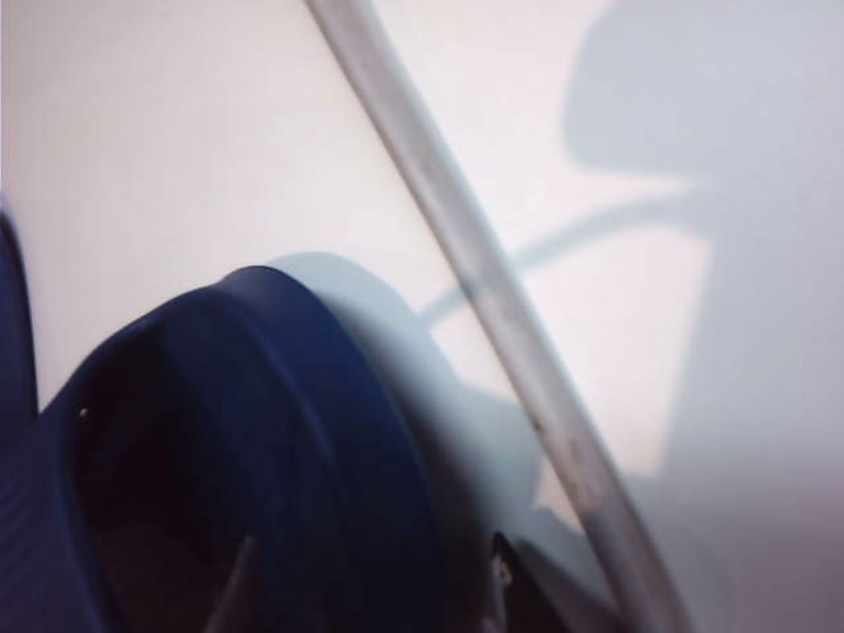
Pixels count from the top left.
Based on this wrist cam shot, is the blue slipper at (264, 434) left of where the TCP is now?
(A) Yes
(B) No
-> A
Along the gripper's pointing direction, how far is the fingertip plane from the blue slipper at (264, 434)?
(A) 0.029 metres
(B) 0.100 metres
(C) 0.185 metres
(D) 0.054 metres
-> A
